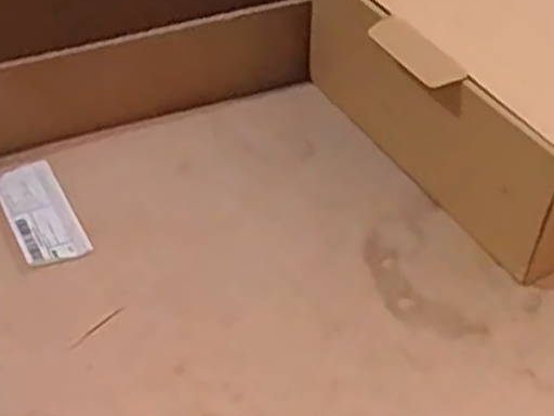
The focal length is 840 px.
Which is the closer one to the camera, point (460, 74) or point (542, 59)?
point (460, 74)

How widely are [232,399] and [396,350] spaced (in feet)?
0.33

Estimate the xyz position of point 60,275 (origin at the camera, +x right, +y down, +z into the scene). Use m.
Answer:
(-0.132, 0.041, 0.514)

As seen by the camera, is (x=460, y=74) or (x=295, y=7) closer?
(x=460, y=74)

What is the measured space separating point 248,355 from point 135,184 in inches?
6.38

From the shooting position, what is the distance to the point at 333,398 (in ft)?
1.49

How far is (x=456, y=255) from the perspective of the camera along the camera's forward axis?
1.781 ft

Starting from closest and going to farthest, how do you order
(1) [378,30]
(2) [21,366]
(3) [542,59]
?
1. (2) [21,366]
2. (1) [378,30]
3. (3) [542,59]

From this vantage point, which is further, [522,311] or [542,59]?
[542,59]

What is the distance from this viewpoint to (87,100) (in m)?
0.60

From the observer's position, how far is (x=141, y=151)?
601mm

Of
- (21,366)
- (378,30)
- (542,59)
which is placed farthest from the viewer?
(542,59)

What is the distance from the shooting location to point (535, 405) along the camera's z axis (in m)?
0.45

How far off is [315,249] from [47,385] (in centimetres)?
18.3

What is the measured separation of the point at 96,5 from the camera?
47.09 inches

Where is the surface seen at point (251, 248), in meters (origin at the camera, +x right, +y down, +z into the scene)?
(-0.016, 0.026, 0.531)

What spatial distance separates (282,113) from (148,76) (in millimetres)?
102

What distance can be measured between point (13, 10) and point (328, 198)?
697mm

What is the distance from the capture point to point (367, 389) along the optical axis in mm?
460

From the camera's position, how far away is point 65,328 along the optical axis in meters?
0.48

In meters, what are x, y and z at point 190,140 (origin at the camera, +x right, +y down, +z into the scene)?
(-0.062, -0.048, 0.607)

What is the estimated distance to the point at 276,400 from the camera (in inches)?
17.67

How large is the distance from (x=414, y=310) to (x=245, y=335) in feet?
0.35
